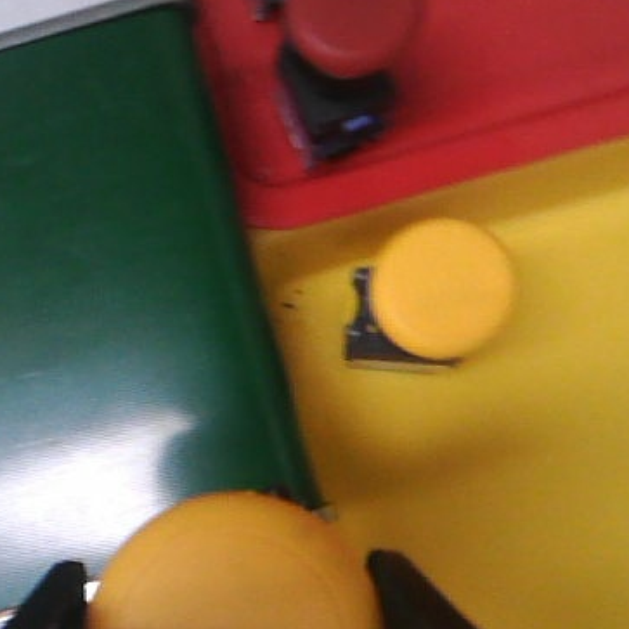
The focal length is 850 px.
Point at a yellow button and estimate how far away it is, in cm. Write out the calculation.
Pixel: (442, 279)
Opposite edges: (390, 338), (491, 238)
Apparent size = sqrt((491 - 390)^2 + (338 - 238)^2) = 142 px
Actual size ≈ 3.7 cm
Depth = focal length * actual size / apparent size = 850 * 3.7 / 142 = 22.1 cm
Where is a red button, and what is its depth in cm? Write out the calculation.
Pixel: (350, 37)
Opposite edges: (290, 36), (408, 36)
Apparent size = 408 - 290 = 118 px
Actual size ≈ 3.2 cm
Depth = focal length * actual size / apparent size = 850 * 3.2 / 118 = 23.1 cm
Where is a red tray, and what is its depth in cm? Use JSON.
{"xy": [515, 80], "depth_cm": 30.9}
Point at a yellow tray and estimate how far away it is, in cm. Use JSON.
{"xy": [581, 480], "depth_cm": 29.5}
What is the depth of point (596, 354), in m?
0.30
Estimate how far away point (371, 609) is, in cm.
10.1
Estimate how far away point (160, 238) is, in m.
0.23
